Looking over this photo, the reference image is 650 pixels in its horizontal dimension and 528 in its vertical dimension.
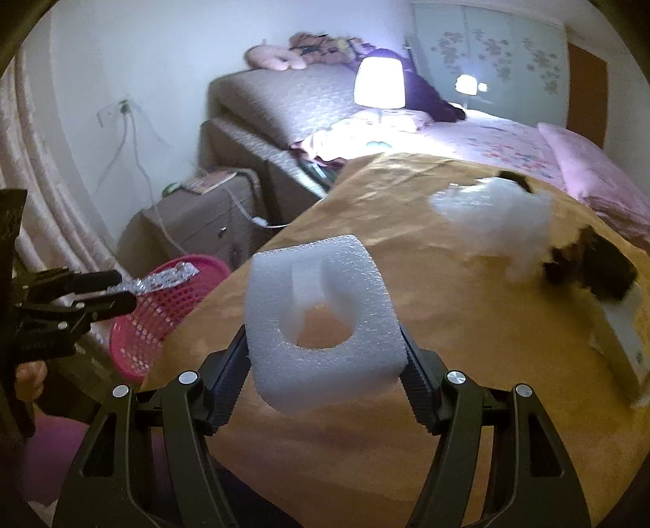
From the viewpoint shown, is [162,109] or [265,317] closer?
[265,317]

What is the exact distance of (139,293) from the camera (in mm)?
155

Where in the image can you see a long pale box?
(626, 341)

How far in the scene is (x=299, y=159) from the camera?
3.003ft

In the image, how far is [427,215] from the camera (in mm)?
240

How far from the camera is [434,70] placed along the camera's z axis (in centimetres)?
233.9

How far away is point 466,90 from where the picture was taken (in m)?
1.569

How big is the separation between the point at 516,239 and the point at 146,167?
1226 mm

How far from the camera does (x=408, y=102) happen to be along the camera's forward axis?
119.3 centimetres

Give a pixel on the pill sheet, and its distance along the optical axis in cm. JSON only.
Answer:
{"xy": [163, 280], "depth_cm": 17.1}

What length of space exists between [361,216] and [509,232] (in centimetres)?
14.5

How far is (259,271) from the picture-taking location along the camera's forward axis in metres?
0.123

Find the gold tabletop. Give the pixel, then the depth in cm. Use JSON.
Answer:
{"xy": [467, 325], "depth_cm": 14.8}

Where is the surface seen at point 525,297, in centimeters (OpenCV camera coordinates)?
(16.3, 2.5, 15.3)

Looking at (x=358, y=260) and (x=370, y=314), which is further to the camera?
(x=358, y=260)

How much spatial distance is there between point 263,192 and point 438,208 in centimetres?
94.3

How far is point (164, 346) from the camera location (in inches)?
6.67

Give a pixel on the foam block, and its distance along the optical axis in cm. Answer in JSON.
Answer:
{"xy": [321, 317], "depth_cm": 17.0}

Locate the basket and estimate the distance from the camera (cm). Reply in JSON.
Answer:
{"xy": [163, 317], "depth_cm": 34.7}

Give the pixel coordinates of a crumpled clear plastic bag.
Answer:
[496,219]

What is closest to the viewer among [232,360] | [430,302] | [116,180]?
[232,360]

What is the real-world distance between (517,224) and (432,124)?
51.00 inches

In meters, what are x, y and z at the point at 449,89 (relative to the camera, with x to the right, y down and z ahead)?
(1.709, -2.393, 2.412)
